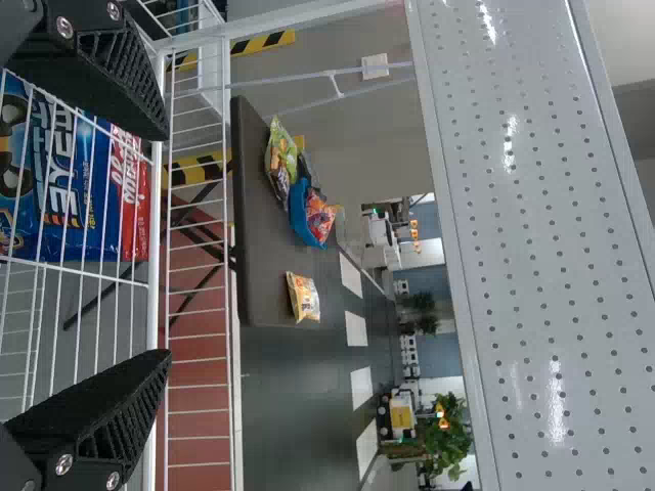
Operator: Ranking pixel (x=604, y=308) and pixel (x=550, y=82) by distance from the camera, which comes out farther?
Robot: Pixel (x=550, y=82).
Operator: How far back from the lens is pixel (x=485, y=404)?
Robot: About 37.2 centimeters.
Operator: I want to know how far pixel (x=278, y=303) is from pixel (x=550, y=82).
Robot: About 110.7 centimeters.
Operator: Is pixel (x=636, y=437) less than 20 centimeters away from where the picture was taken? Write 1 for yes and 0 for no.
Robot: 0
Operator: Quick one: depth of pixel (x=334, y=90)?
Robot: About 183.9 centimeters.
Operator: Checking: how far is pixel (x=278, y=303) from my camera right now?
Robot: About 138.1 centimeters.
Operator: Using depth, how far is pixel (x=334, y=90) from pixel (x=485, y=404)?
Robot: About 170.0 centimeters.
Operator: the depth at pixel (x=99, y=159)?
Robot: About 46.7 centimeters.
